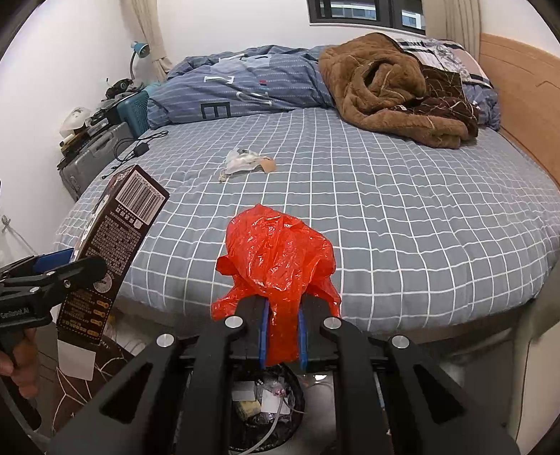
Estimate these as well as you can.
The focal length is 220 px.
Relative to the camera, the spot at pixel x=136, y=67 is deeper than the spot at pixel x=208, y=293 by 26.0 inches.
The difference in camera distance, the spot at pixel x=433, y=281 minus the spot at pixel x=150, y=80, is -31.0 inches.
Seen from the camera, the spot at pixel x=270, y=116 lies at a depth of 33.9 inches.
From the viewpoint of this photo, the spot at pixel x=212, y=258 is 13.7 inches away.
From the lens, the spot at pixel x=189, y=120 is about 37.7 inches away.
